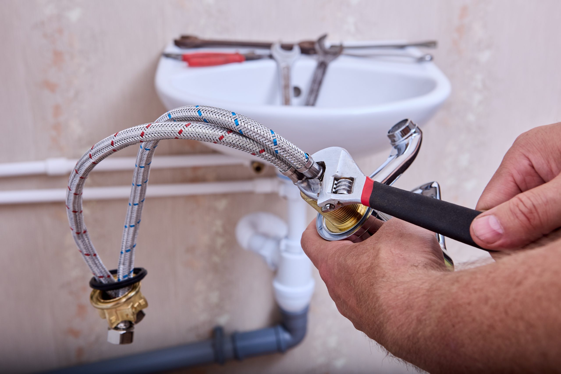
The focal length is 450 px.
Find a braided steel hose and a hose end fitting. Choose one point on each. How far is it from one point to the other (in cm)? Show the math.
Braided steel hose: at (148, 142), depth ≈ 33.1 cm
Hose end fitting: at (120, 312), depth ≈ 38.5 cm
Difference in the image plane ≈ 14.5 cm
Depth difference = 38.5 - 33.1 = 5.4 cm
Distance = √(difference in the image plane² + depth difference²) = √(14.5² + 5.4²) = 15.5 cm
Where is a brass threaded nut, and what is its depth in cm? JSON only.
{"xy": [339, 215], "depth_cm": 34.2}
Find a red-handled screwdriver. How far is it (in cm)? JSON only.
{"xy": [213, 57], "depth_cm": 63.8}
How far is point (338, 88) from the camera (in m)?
0.683
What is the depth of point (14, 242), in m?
0.781
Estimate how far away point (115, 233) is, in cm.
80.2
